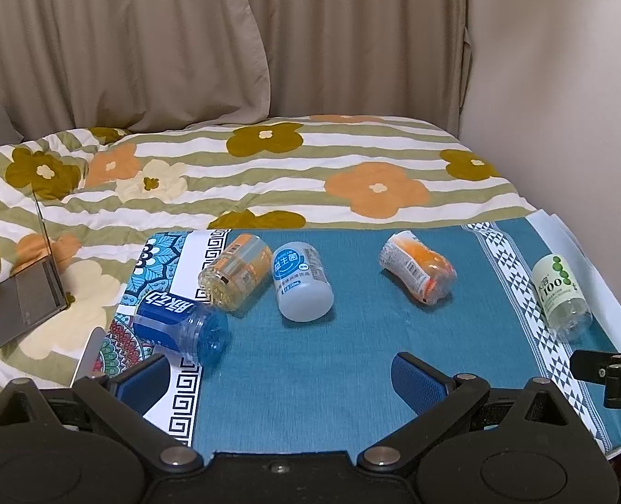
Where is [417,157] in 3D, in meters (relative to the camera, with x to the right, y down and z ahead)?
(0.364, -0.320, 1.100)

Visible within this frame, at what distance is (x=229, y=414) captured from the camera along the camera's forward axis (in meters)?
0.303

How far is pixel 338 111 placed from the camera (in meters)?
1.472

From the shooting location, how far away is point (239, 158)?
108.2 centimetres

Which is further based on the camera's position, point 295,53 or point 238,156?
point 295,53

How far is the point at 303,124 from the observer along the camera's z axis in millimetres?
1226

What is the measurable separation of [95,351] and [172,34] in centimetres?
131.5

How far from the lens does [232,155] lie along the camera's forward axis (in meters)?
1.099

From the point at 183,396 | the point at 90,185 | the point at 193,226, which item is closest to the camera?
the point at 183,396

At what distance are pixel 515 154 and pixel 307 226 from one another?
2.910 feet

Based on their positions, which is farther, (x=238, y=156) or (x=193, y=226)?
(x=238, y=156)

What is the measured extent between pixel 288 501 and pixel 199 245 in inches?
18.58

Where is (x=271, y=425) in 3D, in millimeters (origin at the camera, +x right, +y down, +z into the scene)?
(-35, 164, 297)

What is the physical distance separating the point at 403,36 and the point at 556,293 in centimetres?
135.1

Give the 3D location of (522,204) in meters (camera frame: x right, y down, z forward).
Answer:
(0.606, -0.146, 0.846)

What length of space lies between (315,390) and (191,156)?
99.8 centimetres

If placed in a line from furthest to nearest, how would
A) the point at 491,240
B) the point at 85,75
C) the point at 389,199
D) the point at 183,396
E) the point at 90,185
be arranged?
1. the point at 85,75
2. the point at 90,185
3. the point at 389,199
4. the point at 491,240
5. the point at 183,396

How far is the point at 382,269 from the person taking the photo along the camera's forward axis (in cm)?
45.3

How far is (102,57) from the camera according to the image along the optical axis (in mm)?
1122

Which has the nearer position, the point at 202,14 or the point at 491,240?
the point at 491,240

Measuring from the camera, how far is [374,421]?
11.84 inches

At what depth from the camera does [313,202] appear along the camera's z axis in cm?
89.9

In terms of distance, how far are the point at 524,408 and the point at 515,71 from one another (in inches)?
53.23
